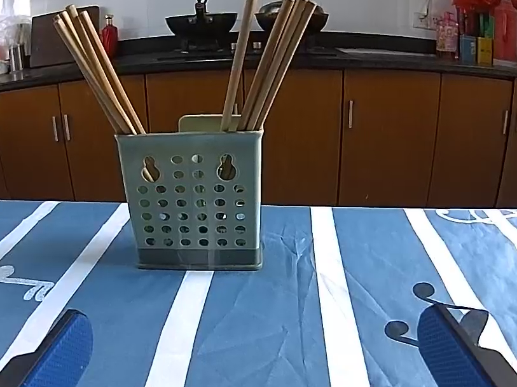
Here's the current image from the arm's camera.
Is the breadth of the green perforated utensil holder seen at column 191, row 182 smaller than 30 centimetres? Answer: Yes
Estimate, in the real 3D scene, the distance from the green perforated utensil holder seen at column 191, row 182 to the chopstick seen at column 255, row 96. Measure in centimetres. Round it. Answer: About 10 centimetres
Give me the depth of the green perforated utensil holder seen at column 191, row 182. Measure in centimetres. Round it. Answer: About 35 centimetres
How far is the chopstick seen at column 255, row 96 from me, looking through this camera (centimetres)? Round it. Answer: About 31 centimetres
